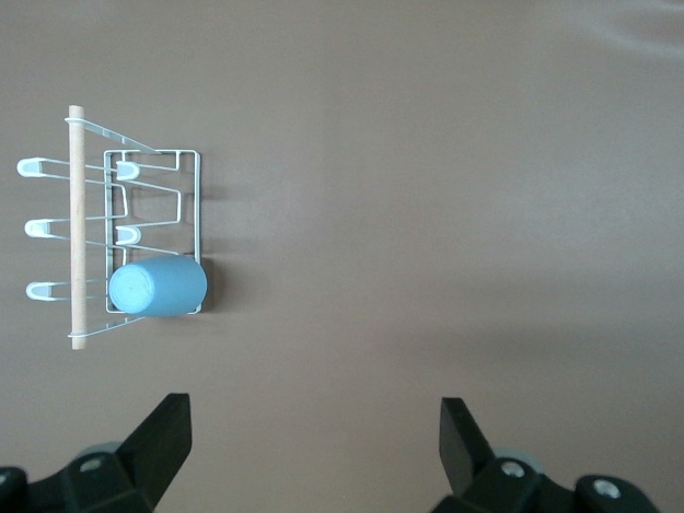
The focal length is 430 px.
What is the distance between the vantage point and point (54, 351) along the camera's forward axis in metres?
0.608

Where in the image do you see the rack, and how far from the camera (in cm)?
(194, 202), 59.3 cm

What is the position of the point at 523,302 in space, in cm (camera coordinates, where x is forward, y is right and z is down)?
(58.2, 25.1, 6.4)

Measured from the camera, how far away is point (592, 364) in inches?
22.91

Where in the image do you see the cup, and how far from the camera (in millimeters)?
(159, 287), 451 millimeters

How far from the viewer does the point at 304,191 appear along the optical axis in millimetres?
588

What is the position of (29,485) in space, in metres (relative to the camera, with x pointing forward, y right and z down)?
(0.101, -0.076, 0.055)

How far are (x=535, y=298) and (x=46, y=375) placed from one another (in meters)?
0.707

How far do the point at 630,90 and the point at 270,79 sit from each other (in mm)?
487

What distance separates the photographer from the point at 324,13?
1.895ft

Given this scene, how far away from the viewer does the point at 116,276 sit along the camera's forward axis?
446mm

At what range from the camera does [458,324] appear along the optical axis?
0.587m

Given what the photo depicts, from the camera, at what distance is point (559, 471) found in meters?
0.589

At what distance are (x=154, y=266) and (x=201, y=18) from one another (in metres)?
0.362

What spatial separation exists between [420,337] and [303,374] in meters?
0.173

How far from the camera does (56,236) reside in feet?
1.499
